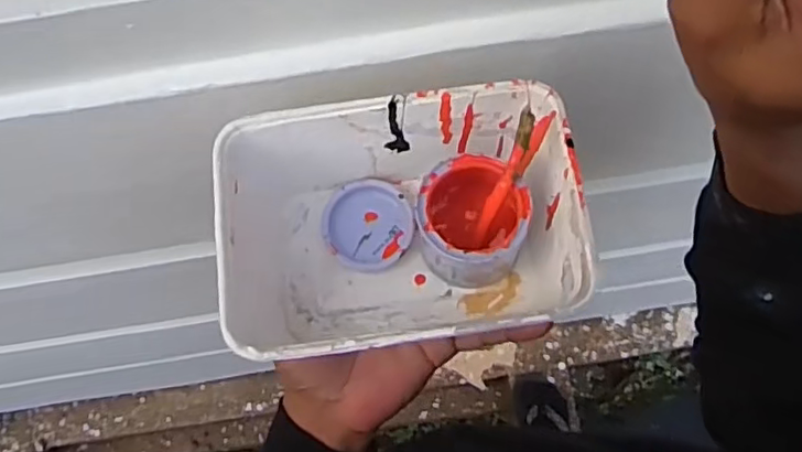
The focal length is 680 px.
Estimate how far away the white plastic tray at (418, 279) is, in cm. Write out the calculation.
Opposite edges: (215, 247), (585, 197)
Physical span ≈ 19.6 cm
Apparent span = sqrt((585 - 215)^2 + (247 - 197)^2) = 373 px
Distance = focal length * physical span / apparent span = 680 * 19.6 / 373 = 35.7 cm
